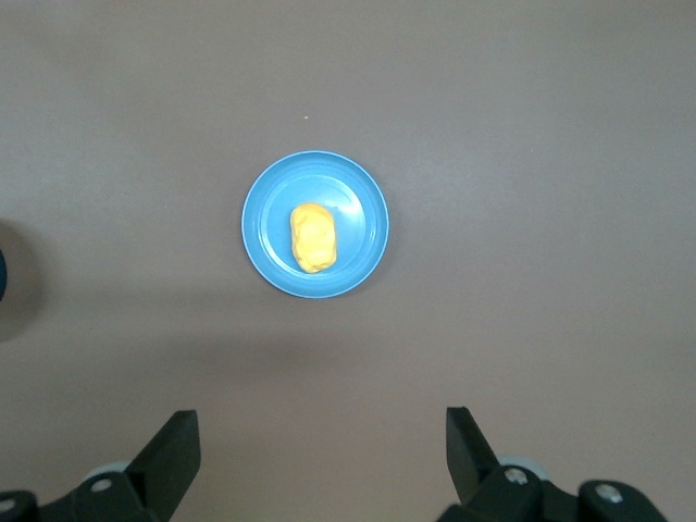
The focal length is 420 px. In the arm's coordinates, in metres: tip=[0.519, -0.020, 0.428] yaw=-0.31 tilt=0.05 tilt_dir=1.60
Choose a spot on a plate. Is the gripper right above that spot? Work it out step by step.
Plate: pixel (324, 178)
Going straight down, the gripper lands at: (345, 285)
Gap right in the image ≈ -0.027 m
Gap up in the image ≈ 0.146 m
Image right, in the arm's axes = (cos(yaw), sin(yaw)) = (cos(-0.31), sin(-0.31)) = (0.952, -0.305)
Image up, in the arm's axes = (-sin(yaw), cos(yaw)) = (0.305, 0.952)
Move = gap right · image right + gap up · image up = -0.027 · (0.952, -0.305) + 0.146 · (0.305, 0.952) = (0.019, 0.147) m
Target = tip + move = (0.519, -0.020) + (0.019, 0.147) = (0.538, 0.127) m
Length of the move = √(0.019² + 0.147²) = 0.148 m
Lined up (within 0.02 m)? 0.148 ≥ 0.02, so no
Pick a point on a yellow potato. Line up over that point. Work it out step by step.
Yellow potato: pixel (312, 225)
Going straight down, the gripper lands at: (345, 285)
Gap right in the image ≈ -0.040 m
Gap up in the image ≈ 0.082 m
Image right, in the arm's axes = (cos(yaw), sin(yaw)) = (cos(-0.31), sin(-0.31)) = (0.952, -0.305)
Image up, in the arm's axes = (-sin(yaw), cos(yaw)) = (0.305, 0.952)
Move = gap right · image right + gap up · image up = -0.040 · (0.952, -0.305) + 0.082 · (0.305, 0.952) = (-0.013, 0.090) m
Target = tip + move = (0.519, -0.020) + (-0.013, 0.090) = (0.506, 0.070) m
Length of the move = √((-0.013)² + 0.090²) = 0.091 m
Lined up to begin with (within 0.02 m)? 0.091 ≥ 0.02, so no
